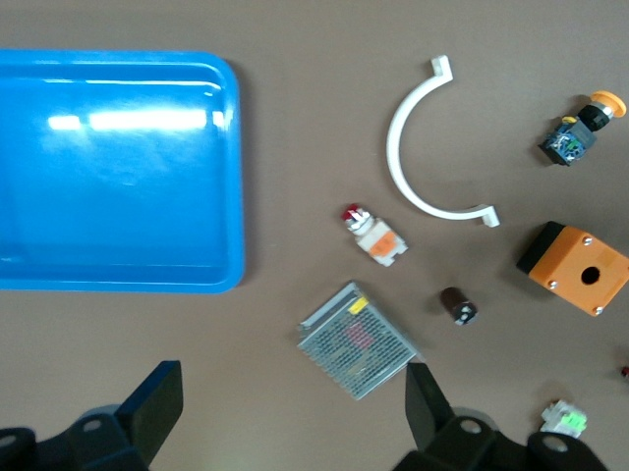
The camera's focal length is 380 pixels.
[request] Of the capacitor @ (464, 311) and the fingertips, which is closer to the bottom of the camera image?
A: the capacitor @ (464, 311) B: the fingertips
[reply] B
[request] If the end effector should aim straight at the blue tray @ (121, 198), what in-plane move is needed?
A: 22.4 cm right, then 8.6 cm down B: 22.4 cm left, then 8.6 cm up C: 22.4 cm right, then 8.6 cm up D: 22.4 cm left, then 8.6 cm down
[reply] B
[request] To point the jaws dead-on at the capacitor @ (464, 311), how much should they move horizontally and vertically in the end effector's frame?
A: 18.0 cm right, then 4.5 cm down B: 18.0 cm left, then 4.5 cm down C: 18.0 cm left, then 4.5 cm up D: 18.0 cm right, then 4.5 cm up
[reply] A
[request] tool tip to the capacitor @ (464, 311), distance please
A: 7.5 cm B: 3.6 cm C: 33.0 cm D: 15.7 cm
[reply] C
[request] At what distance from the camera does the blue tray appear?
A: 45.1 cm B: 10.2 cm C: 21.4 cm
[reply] A
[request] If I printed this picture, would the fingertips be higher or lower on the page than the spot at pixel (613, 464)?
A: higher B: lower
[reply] A
